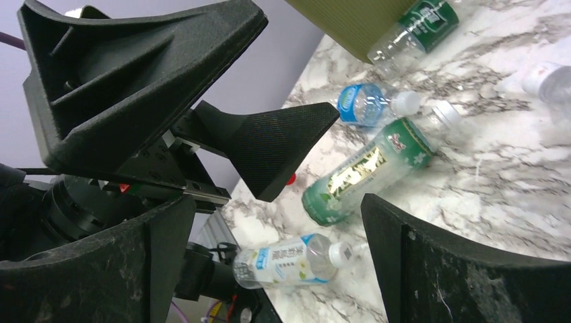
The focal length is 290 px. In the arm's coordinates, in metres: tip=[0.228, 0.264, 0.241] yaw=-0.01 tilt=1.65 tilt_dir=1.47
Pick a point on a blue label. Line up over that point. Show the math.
Blue label: pixel (345, 102)
Going straight down, the gripper lands at: (274, 199)
Offset right in the image ~ -0.027 m (measured parallel to the ground, though from here the point appears right of the landing spot)
Offset up in the image ~ 0.291 m
Image right, in the arm's axes = (cos(yaw), sin(yaw)) = (cos(-0.01), sin(-0.01)) = (1.000, -0.010)
Image up, in the arm's axes = (-sin(yaw), cos(yaw)) = (0.010, 1.000)
Move = offset right * image right + offset up * image up = -0.027 * (1.000, -0.010) + 0.291 * (0.010, 1.000) = (-0.024, 0.291) m
Target = tip + move = (0.228, 0.264) + (-0.024, 0.291) = (0.204, 0.555) m
Length of the move = sqrt((-0.024)**2 + 0.291**2) = 0.292 m
Lined up already (within 0.02 m)? 0.292 >= 0.02, so no
